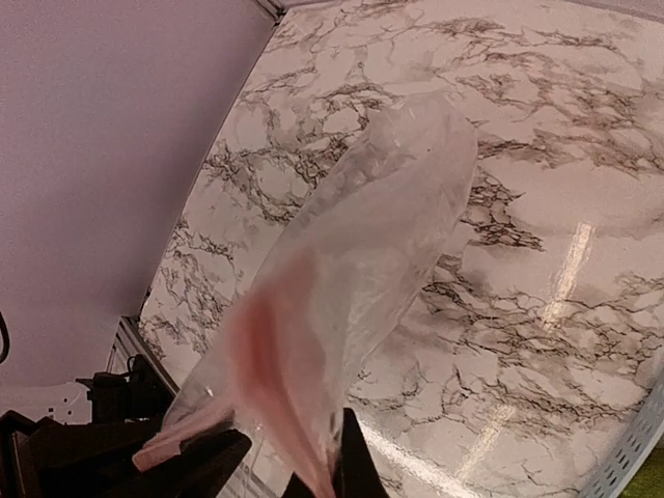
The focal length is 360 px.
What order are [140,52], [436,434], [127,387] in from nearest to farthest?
[436,434], [127,387], [140,52]

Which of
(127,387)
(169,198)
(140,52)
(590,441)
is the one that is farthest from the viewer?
(169,198)

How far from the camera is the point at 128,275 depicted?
0.646 m

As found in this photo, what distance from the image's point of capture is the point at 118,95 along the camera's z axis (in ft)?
1.684

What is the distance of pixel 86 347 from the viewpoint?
2.055 ft

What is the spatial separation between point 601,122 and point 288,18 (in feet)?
1.881

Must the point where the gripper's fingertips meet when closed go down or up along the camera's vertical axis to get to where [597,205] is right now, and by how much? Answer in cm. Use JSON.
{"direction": "up", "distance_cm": 8.8}

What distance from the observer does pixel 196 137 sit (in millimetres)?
652

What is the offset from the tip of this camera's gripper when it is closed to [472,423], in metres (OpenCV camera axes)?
(0.133, 0.108, 0.182)

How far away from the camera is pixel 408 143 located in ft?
1.262

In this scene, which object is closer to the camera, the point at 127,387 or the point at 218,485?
the point at 218,485

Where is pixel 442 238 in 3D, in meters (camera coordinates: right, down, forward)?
(0.117, -0.008, 0.338)

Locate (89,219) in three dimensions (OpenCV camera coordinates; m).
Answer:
(-0.421, -0.048, 0.551)

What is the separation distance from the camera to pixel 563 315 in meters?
0.256

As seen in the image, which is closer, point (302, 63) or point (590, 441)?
point (590, 441)

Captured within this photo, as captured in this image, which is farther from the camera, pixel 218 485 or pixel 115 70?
pixel 115 70

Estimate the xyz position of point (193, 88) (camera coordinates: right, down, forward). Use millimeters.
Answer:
(-249, -301, 610)

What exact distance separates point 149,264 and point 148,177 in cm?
17.7

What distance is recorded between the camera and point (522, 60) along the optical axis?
0.324 metres

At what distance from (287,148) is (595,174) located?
0.387m

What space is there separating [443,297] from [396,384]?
0.096m

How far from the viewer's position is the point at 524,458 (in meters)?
0.240

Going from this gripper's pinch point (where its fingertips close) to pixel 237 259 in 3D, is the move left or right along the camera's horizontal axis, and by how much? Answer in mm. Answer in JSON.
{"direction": "left", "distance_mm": 122}

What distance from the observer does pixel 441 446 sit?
284 mm

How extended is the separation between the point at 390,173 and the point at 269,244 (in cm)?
18.4

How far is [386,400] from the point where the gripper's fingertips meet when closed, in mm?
261

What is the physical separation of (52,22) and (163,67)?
0.749ft
